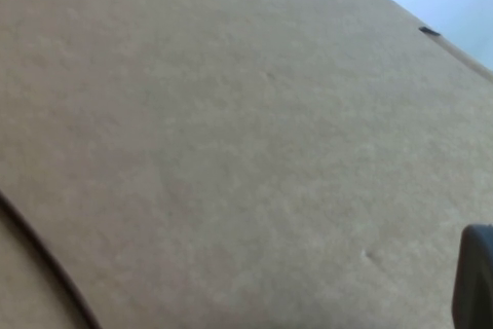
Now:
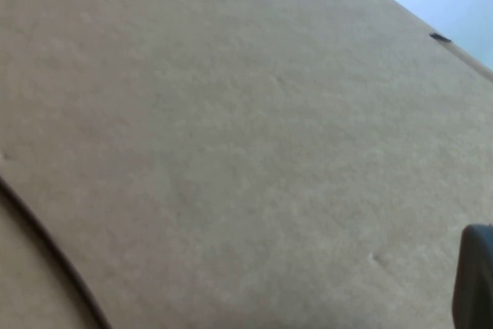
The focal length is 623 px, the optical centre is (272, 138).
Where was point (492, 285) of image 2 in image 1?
on the gripper
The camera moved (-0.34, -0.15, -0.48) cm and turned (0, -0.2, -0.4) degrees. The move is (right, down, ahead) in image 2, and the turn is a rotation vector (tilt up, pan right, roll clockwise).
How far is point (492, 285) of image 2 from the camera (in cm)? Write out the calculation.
Match in image 1: it moves with the camera, so can't triangulate
Estimated depth ≈ 9.2 cm
